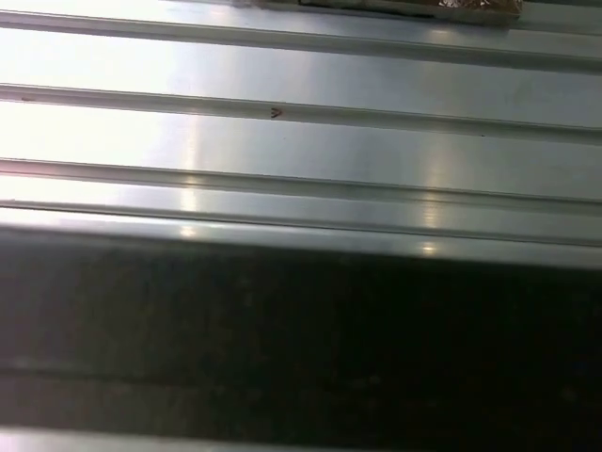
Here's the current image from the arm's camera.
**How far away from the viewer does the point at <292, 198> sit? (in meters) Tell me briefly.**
From where the picture was taken, the point at <292, 198> is about 0.202 meters away.

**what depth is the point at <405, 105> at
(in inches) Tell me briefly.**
The point at <405, 105> lies at roughly 8.0 inches from the camera.

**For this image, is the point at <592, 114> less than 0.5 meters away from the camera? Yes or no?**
Yes

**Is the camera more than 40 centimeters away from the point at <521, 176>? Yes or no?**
No

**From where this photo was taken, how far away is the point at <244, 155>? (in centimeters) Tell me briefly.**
Relative to the camera, the point at <244, 155> sits at a depth of 20.2 centimeters.

